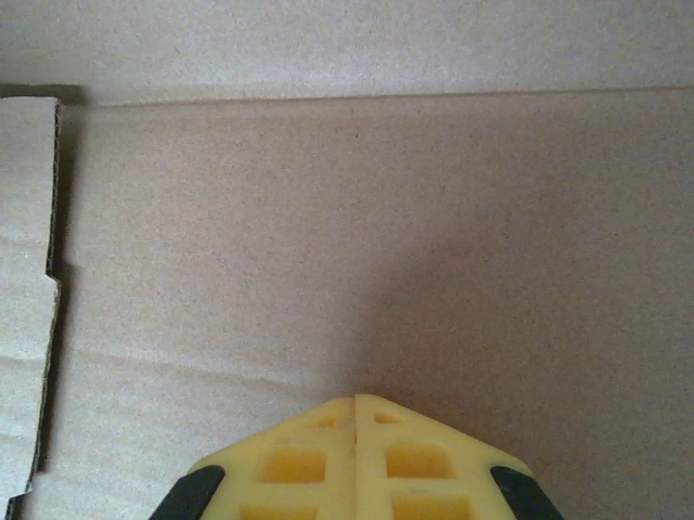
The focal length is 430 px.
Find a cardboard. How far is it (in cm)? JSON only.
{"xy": [27, 118], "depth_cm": 13.2}
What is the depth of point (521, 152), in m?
0.092
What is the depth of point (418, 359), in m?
0.093
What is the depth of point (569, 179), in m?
0.089
